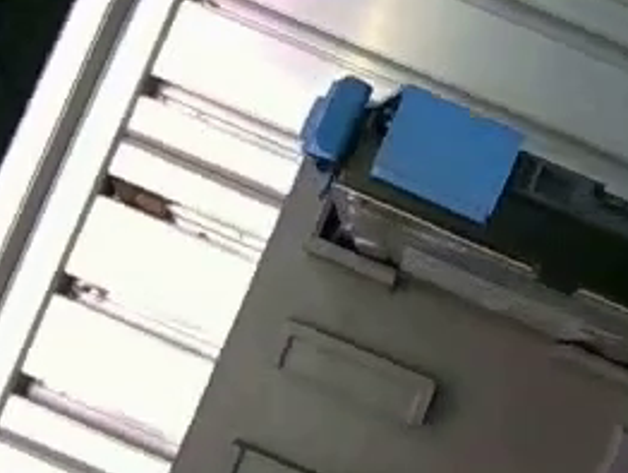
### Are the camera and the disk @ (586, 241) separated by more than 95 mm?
yes

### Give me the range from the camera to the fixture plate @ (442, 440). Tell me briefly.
I'd say 334 mm.

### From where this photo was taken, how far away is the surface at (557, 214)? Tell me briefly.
193 mm or so.

